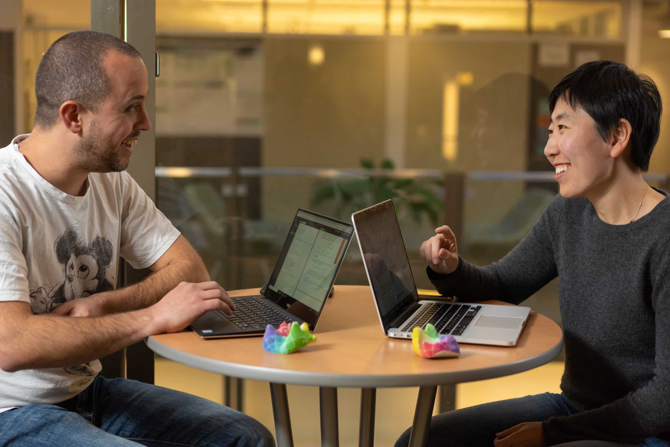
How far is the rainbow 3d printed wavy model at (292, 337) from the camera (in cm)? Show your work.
Edges: (262, 342), (316, 337)
Physical size ≈ 8.9 cm
Size in pixels = √((316 − 262)² + (342 − 337)²) = 54 px
Focal length ≈ 1710 px
Depth = focal length × physical size / size in pixels = 1710 × 8.9 / 54 = 281.8 cm
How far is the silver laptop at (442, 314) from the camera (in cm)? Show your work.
Edges: (351, 215), (516, 343)
Physical size ≈ 36.3 cm
Size in pixels = √((516 − 351)² + (343 − 215)²) = 209 px
Depth = focal length × physical size / size in pixels = 1710 × 36.3 / 209 = 297.0 cm
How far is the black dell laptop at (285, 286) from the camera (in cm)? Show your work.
Edges: (321, 215), (206, 338)
Physical size ≈ 29.6 cm
Size in pixels = √((321 − 206)² + (338 − 215)²) = 168 px
Depth = focal length × physical size / size in pixels = 1710 × 29.6 / 168 = 301.3 cm
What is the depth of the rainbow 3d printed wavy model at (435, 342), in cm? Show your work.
Edges: (412, 344), (458, 344)
Physical size ≈ 7.5 cm
Size in pixels = 458 − 412 = 46 px
Depth = focal length × physical size / size in pixels = 1710 × 7.5 / 46 = 278.8 cm
